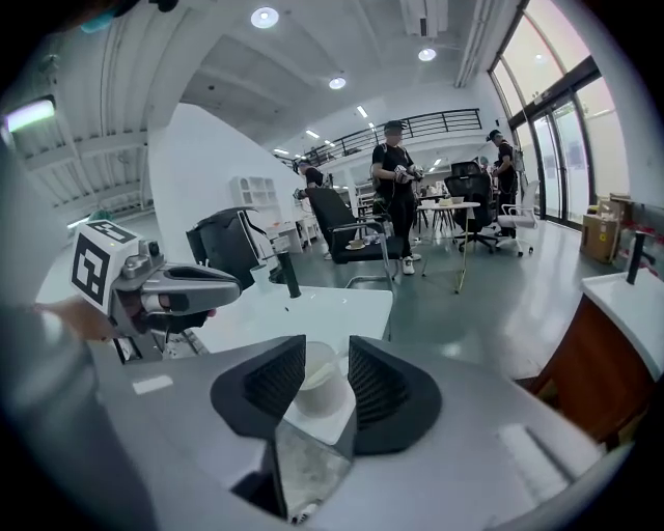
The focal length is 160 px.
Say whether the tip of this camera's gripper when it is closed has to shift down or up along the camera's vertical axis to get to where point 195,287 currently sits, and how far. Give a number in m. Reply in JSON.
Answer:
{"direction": "up", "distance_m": 0.027}

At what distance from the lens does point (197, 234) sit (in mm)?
1519

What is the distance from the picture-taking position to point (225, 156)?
239.9cm

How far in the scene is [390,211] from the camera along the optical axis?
1.518 m

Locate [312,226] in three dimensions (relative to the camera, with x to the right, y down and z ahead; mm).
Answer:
(-487, -956, 4376)

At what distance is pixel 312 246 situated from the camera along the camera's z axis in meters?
3.951

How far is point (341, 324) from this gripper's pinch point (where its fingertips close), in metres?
0.312

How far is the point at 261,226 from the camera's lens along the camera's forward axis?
184.4cm

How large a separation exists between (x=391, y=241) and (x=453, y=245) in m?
1.410

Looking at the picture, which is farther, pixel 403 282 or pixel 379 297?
pixel 403 282

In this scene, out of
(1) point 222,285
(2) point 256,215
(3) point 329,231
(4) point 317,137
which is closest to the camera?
(1) point 222,285

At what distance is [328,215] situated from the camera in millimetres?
1083

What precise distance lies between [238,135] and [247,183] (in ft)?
3.994

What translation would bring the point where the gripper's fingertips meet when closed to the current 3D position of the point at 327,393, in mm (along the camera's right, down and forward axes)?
(4, 117, 58)

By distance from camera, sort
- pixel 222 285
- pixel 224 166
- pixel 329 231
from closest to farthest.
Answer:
pixel 222 285 < pixel 329 231 < pixel 224 166

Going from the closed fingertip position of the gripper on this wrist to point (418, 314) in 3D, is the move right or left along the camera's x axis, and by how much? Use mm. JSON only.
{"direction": "right", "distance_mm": 592}

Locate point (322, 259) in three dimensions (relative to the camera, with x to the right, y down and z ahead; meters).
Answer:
(-0.134, -0.009, 2.653)

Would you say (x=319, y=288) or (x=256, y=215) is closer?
(x=319, y=288)

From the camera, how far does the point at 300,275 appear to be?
2191mm

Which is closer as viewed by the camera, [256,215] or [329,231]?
[329,231]

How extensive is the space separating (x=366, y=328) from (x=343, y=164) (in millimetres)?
5950

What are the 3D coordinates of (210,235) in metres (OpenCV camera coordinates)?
(-1.251, -0.255, 1.400)

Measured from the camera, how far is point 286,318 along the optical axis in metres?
0.466

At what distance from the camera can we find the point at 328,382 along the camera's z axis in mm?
162

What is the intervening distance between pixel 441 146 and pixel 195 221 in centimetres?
628.0

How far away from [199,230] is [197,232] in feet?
0.281

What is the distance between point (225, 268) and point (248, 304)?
1.152 metres
